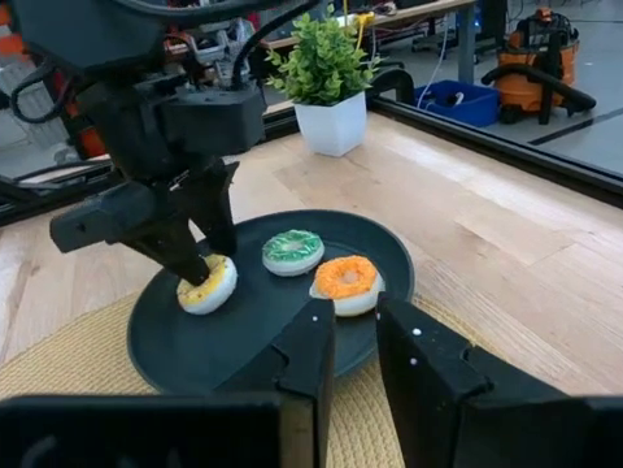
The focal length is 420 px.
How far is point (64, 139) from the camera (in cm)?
229.7
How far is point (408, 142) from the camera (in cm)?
53.2
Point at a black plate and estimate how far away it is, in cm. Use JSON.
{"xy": [190, 350], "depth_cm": 27.5}
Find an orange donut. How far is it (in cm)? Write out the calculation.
Location: (345, 274)
Edge pixels: (316, 281), (377, 273)
Size in the image = √((377 − 316)² + (281 − 273)²) = 62 px
True size ≈ 4.1 cm
Distance from the camera = focal length × true size ÷ size in the image = 420 × 4.1 ÷ 62 = 27.8 cm
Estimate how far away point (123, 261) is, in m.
0.40
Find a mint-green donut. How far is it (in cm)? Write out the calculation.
Location: (293, 245)
Edge pixels: (264, 246), (322, 246)
Size in the image = 322 − 264 = 58 px
True size ≈ 4.8 cm
Distance from the camera = focal length × true size ÷ size in the image = 420 × 4.8 ÷ 58 = 34.8 cm
